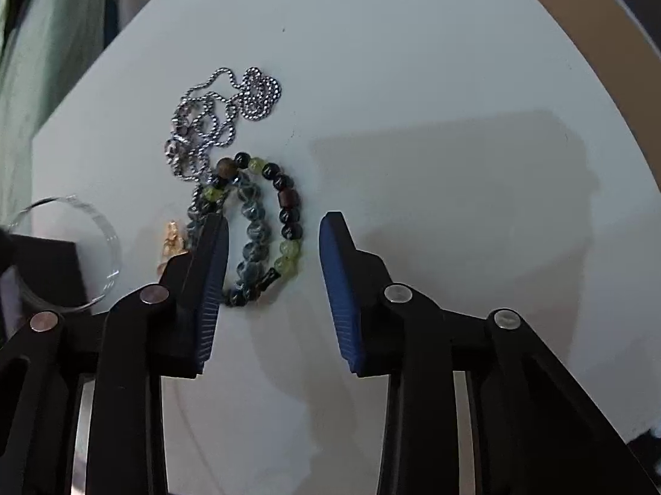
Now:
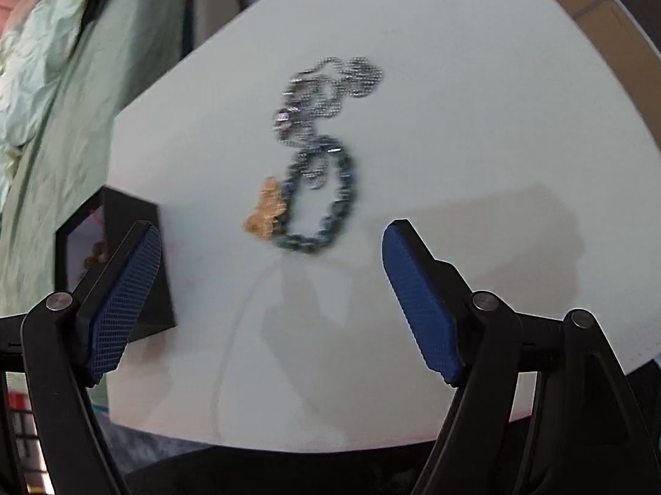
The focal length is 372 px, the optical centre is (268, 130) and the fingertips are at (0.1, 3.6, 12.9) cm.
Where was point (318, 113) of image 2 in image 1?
[212, 141]
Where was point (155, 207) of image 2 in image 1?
[72, 246]
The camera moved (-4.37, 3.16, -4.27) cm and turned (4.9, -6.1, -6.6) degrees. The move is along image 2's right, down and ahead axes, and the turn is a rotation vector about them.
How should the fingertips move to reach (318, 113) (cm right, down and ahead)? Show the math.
Same point in image 1: (212, 141)
Lens distortion: small
Corrected for the turn = (212, 141) rotated by (-4.9, 6.1, 6.6) degrees = (249, 168)
Parallax in x = 249 − 318 = -69 px
Pixels from centre = 249 − 268 = -19 px
Depth = (focal length × move right − pixels from centre × move ahead) / parallax = (372 × (-4.37) − (-19) × (-4.27)) / (-69) = (-1625.64 − 81.13) / (-69) = -1706.77 / (-69) = 24.7 cm
Right of the camera = (x − centre x) × depth / focal length = (318 − 268) × 24.7 / 372 = 3.3 cm
Down from the camera = (y − centre y) × depth / focal length = (113 − 130) × 24.7 / 372 = -1.1 cm
From the fingertips = (right, down, depth) − fingertips = (3.3, -1.1, 24.7) − (0.1, 3.6, 12.9) = (3.2, -4.7, 11.8) cm
If I closed now, would that point be between the fingertips? no
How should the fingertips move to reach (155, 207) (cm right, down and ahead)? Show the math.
Same point in image 1: (72, 246)
Lens distortion: too large to triangulate
Depth by eye ≈ 31.8 cm
Right of the camera ≈ -10.1 cm
Down from the camera ≈ 6.9 cm
From the fingertips = (right, down, depth) − fingertips = (-10.1, 6.9, 31.8) − (0.1, 3.6, 12.9) = (-10.2, 3.3, 18.9) cm
If I closed now, would that point be between the fingertips? no
